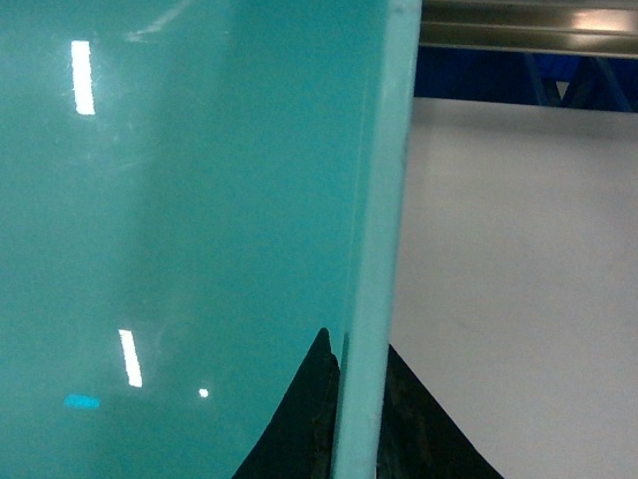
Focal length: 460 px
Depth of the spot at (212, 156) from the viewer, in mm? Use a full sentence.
From the viewpoint of this photo, the spot at (212, 156) is 165 millimetres away.
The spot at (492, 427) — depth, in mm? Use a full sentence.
From the viewpoint of this photo, the spot at (492, 427) is 294 millimetres away.
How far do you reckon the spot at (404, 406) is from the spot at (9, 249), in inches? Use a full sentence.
The segment joining the spot at (404, 406) and the spot at (9, 249) has a length of 6.3 inches.
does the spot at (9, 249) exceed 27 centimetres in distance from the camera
no
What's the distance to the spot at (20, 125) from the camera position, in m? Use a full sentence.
In camera coordinates, the spot at (20, 125) has a depth of 0.174 metres.
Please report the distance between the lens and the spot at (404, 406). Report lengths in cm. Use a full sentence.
From where the picture was taken, the spot at (404, 406) is about 7.6 centimetres away.
